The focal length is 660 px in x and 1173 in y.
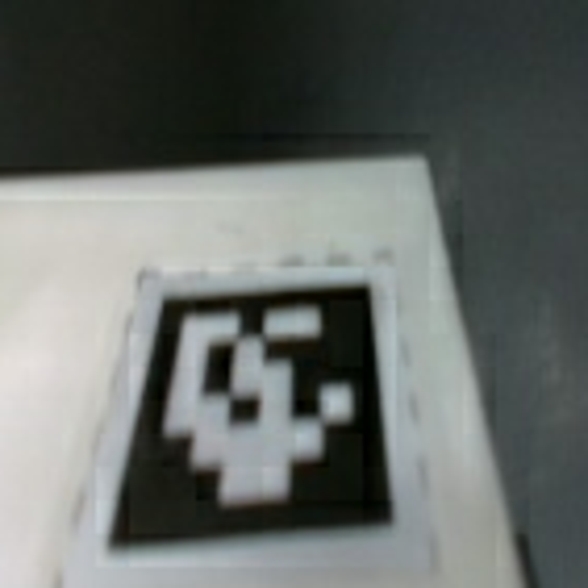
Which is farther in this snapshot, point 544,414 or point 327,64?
point 544,414

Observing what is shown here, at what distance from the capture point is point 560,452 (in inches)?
5.83

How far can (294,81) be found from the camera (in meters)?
0.12

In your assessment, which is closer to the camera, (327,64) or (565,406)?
(327,64)

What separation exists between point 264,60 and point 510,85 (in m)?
0.05

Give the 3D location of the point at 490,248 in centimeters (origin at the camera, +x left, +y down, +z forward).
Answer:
(-4.1, -0.5, 13.4)

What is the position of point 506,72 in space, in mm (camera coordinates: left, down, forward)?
(-41, -24, 124)

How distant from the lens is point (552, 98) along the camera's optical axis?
125mm

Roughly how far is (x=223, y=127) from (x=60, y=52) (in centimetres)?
3.0

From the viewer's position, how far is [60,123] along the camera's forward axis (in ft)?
0.41

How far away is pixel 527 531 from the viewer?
0.505ft

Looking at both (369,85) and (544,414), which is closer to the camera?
(369,85)

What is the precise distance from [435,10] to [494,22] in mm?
11

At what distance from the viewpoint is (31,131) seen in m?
0.13

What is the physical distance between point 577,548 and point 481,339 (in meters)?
0.04

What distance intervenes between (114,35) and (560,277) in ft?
0.31

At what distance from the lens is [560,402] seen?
14.4cm

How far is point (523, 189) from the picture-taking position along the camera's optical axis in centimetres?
13.0

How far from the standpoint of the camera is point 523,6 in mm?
120

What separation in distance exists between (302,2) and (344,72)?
0.01 metres

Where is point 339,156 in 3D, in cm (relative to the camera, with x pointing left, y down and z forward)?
(-0.9, -1.5, 12.8)
